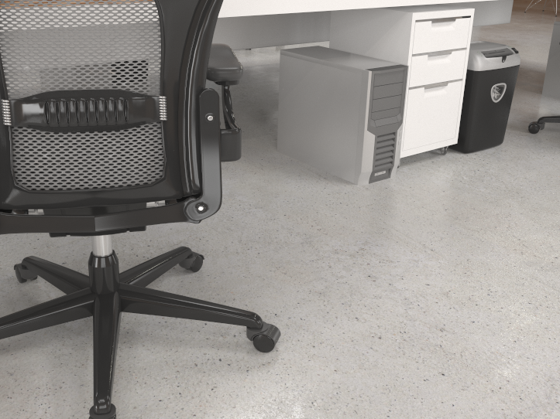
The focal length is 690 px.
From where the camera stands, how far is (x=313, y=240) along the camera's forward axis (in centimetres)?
221

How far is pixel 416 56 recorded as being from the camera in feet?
8.84

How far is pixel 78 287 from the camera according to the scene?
164 centimetres

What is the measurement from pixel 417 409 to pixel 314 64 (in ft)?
5.37

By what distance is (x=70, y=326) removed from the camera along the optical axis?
1.71 m

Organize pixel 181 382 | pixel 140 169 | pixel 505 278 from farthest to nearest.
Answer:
pixel 505 278 > pixel 181 382 > pixel 140 169

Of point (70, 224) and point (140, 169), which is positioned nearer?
point (70, 224)

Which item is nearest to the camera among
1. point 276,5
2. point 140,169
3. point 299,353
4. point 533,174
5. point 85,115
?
point 85,115

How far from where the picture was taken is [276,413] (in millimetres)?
1429

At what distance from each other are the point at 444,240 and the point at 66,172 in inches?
51.8

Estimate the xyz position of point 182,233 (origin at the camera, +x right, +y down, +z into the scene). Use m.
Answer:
(-0.32, 0.08, 2.23)

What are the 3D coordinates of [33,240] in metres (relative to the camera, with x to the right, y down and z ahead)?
(-0.77, 0.10, 2.15)

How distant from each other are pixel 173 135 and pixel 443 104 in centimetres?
187

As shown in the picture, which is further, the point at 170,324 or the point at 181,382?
the point at 170,324

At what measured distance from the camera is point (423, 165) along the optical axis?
9.65 feet

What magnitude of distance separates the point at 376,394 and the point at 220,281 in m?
0.61

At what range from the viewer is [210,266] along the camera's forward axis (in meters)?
2.03

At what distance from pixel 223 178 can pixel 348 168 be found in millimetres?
496

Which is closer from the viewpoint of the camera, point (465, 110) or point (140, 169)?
point (140, 169)

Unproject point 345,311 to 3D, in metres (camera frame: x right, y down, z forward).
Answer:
(0.17, 0.27, 1.81)

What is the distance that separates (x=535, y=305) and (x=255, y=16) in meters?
1.97

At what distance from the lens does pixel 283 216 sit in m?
2.38

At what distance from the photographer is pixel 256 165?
9.43 feet
